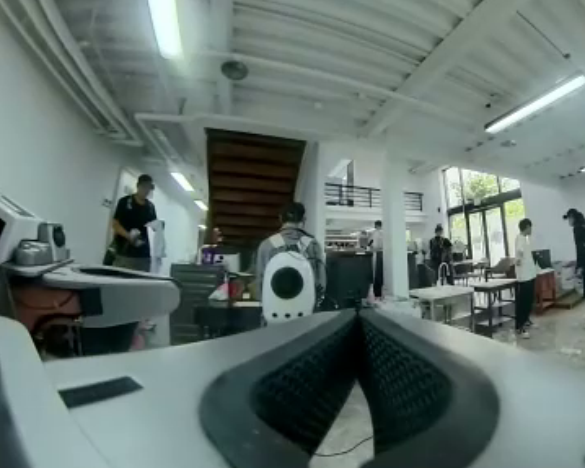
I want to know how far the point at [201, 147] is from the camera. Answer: Approx. 3.24 m
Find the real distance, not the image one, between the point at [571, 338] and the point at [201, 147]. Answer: Approx. 5.55 m
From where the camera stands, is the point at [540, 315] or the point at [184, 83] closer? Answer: The point at [184, 83]
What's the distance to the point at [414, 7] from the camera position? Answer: Approx. 1.07 m
